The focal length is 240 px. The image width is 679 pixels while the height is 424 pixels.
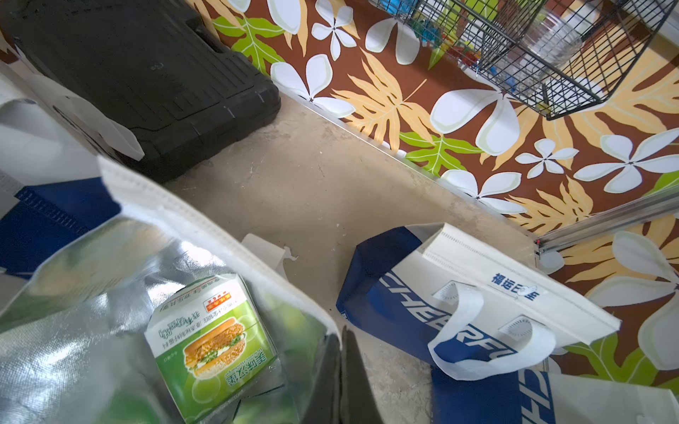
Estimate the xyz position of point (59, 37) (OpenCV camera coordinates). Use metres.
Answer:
(-0.432, -0.251, 0.369)

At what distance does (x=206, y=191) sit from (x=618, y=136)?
2.418ft

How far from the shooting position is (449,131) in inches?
21.14

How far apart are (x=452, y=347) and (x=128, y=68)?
608 millimetres

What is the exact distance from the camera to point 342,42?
481mm

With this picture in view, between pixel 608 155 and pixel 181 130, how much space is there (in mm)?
761

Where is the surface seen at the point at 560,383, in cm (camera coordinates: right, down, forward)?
(23.4, 16.9, 25.0)

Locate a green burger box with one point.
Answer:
(213, 337)

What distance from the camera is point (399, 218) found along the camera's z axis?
1.696 feet

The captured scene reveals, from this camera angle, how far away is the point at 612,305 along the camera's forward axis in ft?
1.56

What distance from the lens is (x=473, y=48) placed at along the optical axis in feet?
1.01

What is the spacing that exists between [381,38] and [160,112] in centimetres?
40.1

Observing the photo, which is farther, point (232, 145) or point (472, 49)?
point (232, 145)

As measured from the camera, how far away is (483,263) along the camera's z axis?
208mm

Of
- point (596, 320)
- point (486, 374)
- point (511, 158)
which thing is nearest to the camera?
point (596, 320)

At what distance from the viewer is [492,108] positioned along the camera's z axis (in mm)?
468

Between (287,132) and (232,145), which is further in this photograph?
(287,132)

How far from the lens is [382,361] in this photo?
38.5 cm
